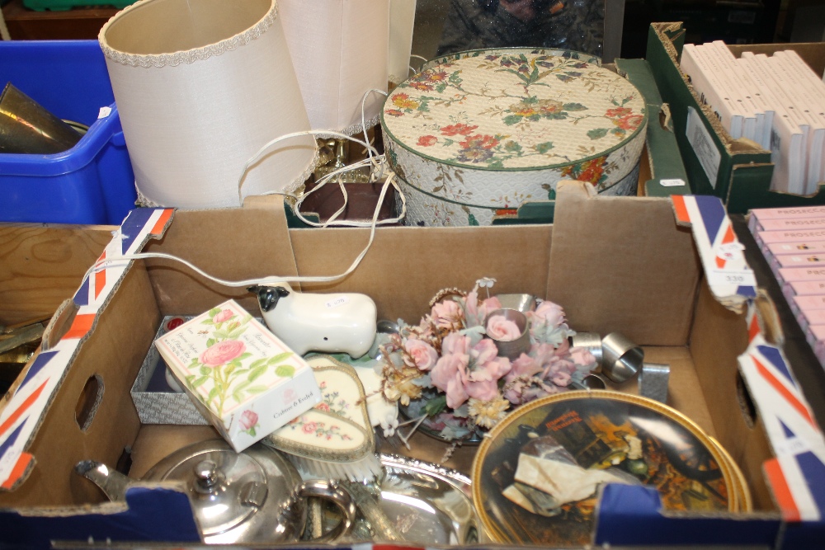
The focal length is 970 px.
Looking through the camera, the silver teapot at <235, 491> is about 89.0 cm away.
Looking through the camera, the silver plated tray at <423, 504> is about 91.8 cm away.
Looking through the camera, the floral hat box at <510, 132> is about 106.2 cm away.
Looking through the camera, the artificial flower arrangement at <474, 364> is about 92.8 cm away.
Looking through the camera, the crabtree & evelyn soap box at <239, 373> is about 93.9 cm away.
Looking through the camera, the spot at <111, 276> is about 97.4 cm away.
